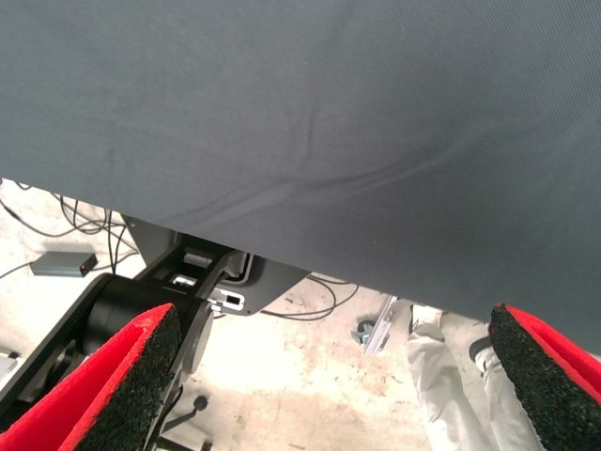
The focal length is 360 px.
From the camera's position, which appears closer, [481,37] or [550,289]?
[481,37]

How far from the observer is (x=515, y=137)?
0.645 feet

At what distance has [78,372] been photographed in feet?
0.229

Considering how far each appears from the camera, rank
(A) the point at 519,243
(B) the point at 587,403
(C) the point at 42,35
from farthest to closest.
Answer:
(A) the point at 519,243, (C) the point at 42,35, (B) the point at 587,403

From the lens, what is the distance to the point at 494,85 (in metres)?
0.184

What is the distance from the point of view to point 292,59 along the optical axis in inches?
7.43

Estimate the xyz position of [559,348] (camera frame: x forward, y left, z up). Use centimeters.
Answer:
(7.8, -5.6, -2.5)

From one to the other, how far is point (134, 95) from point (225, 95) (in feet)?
0.177

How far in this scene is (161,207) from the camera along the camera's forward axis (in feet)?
0.791

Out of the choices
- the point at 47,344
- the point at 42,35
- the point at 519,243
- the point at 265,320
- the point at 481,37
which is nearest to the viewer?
the point at 481,37

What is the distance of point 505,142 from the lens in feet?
0.651

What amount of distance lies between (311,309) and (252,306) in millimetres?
502

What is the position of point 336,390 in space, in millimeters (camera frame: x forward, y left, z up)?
(1776, -165, -778)

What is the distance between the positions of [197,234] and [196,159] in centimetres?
5.4

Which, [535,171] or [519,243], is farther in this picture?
[519,243]

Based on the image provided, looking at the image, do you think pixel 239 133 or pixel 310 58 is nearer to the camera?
pixel 310 58

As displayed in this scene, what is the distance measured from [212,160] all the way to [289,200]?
0.053 meters

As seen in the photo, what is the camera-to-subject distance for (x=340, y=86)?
0.634 ft

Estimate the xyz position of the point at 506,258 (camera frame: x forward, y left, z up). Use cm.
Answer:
(23.5, -13.3, -1.7)

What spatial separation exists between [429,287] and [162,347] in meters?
0.206

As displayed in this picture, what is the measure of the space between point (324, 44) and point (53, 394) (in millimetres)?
182

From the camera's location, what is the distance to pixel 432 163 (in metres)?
0.209

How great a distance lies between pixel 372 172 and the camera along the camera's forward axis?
21.5cm
